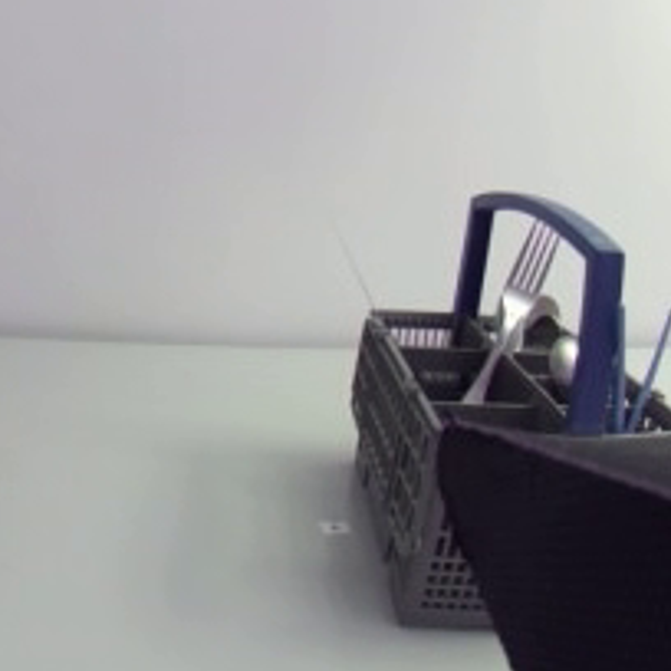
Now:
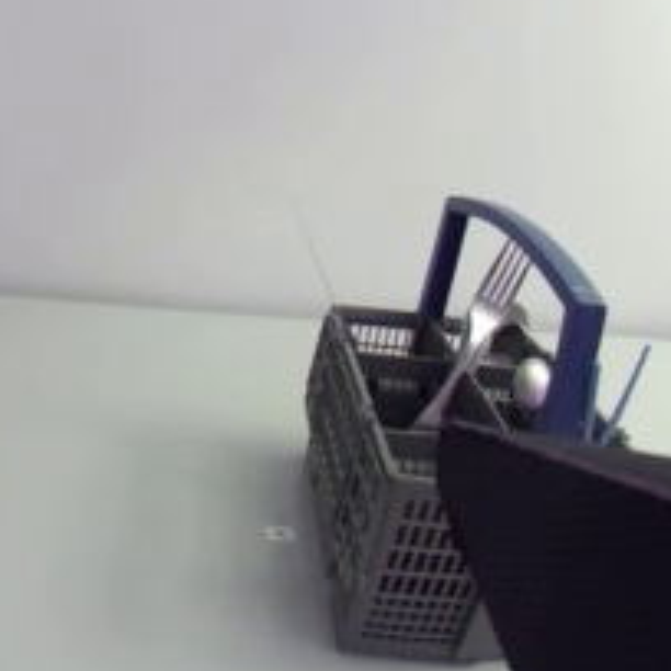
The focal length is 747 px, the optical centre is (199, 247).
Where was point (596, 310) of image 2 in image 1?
[615, 257]
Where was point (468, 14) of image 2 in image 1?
[480, 44]
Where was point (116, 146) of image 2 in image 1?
[154, 189]
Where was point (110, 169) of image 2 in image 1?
[149, 212]
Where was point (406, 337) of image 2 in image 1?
[444, 336]
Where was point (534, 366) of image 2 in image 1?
[565, 345]
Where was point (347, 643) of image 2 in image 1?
[407, 616]
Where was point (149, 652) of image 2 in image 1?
[214, 634]
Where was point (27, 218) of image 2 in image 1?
[72, 263]
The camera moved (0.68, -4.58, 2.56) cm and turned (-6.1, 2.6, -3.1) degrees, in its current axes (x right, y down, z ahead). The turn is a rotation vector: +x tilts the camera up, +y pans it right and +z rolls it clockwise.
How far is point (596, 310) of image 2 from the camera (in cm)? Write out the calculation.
Match in image 1: (615, 257)
Lens distortion: too large to triangulate
Depth: about 29.1 cm
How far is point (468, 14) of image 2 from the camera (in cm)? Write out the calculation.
Match in image 1: (480, 44)
Lens distortion: too large to triangulate
Depth: about 75.1 cm
